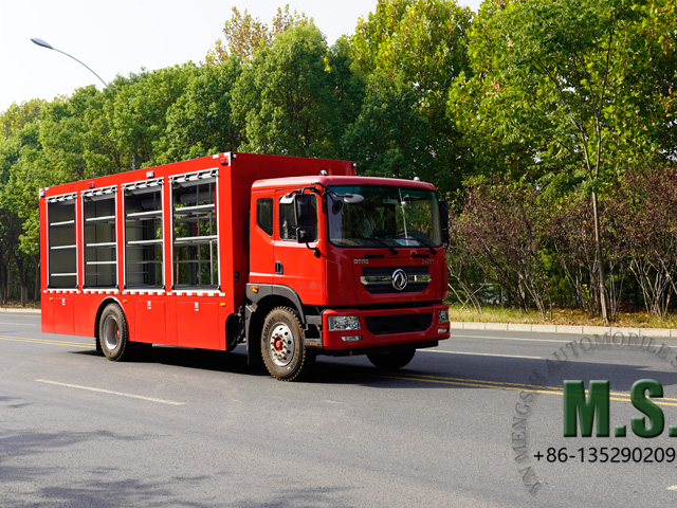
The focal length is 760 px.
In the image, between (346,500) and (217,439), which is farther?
(217,439)

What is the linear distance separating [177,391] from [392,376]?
2999 mm

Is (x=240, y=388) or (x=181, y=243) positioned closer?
(x=240, y=388)

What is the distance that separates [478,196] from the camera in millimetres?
21308

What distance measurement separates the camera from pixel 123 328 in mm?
13056

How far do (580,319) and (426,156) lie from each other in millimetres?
10944

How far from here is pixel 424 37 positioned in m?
31.3

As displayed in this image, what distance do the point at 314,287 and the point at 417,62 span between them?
78.0 feet

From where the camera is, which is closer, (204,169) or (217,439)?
(217,439)

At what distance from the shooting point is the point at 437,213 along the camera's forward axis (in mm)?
11002

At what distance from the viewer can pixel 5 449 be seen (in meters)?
6.75

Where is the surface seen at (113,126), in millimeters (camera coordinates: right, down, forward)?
(-10437, -5918, 35038)

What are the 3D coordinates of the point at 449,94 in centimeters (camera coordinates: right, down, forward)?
(433, -624, 2989)

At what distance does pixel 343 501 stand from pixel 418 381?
204 inches

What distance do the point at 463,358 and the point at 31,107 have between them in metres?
55.8

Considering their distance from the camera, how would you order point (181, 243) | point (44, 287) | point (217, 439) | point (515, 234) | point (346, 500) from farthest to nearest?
point (515, 234)
point (44, 287)
point (181, 243)
point (217, 439)
point (346, 500)

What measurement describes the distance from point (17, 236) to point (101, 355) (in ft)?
111

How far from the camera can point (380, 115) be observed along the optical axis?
28279 millimetres

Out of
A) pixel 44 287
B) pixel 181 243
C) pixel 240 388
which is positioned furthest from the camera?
pixel 44 287

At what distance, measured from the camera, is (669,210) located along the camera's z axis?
17948mm

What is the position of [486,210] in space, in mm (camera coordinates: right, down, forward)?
(4022, -1198, 20844)

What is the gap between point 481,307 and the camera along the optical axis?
24125mm

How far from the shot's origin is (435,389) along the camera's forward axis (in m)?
9.42
